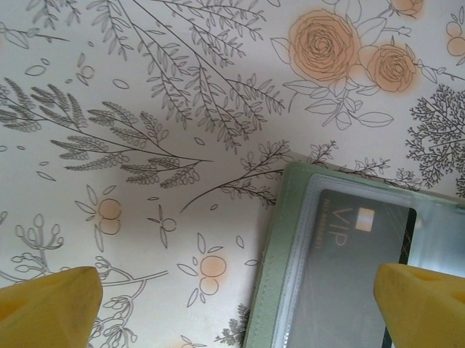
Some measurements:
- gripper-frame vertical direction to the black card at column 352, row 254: Down
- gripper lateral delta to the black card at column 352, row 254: Right: 57 mm
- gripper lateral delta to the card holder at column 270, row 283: Right: 16 mm
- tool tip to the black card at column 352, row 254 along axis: 40 mm
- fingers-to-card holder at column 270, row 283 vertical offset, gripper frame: Down: 39 mm
